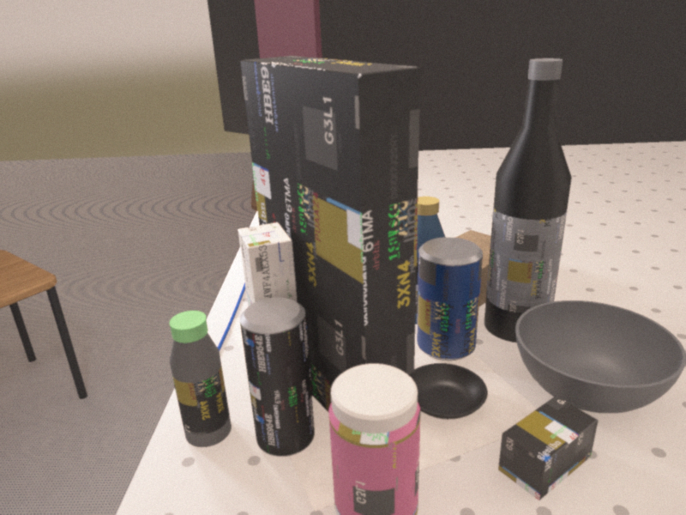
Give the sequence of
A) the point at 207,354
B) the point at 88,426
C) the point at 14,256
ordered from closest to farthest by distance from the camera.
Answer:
the point at 207,354, the point at 88,426, the point at 14,256

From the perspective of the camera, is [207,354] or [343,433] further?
[207,354]

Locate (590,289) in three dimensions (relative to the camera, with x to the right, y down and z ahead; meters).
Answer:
(0.331, 0.043, 0.718)

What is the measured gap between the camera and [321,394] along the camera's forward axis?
518mm

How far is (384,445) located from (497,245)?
1.013 ft

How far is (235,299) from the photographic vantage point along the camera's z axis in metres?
0.73

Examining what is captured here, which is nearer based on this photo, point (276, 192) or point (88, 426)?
point (276, 192)

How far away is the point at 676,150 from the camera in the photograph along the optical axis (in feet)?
4.41

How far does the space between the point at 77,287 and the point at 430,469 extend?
2.57 metres

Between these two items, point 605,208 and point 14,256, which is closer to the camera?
point 605,208

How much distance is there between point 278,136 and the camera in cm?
45.2

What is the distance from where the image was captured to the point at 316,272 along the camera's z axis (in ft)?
1.50

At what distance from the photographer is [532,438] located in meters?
0.42

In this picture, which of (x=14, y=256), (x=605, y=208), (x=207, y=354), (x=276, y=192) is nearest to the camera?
(x=207, y=354)

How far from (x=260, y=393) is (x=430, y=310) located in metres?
0.21

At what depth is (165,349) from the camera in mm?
2103

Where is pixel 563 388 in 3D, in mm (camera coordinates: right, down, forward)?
(194, 115, 472)

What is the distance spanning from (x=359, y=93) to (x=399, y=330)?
0.19 m

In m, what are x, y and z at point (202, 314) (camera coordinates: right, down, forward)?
(-0.120, 0.049, 0.459)

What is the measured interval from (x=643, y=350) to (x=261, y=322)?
0.39 meters

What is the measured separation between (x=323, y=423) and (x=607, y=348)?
308 millimetres

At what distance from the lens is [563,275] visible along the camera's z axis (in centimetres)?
75.9

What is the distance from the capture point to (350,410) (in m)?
0.35
